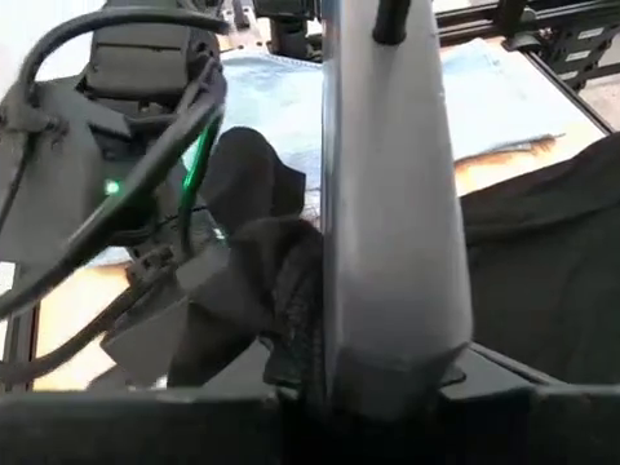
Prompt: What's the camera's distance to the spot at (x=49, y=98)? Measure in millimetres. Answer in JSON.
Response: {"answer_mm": 194}

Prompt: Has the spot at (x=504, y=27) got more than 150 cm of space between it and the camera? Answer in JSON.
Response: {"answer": false}

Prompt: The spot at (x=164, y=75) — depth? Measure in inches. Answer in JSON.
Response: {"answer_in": 10}

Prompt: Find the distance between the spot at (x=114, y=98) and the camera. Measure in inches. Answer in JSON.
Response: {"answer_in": 10}

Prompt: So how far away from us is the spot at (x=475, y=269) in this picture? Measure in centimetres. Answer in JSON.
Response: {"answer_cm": 45}

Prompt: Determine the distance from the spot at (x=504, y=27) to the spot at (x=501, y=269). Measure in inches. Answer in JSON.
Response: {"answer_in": 20}

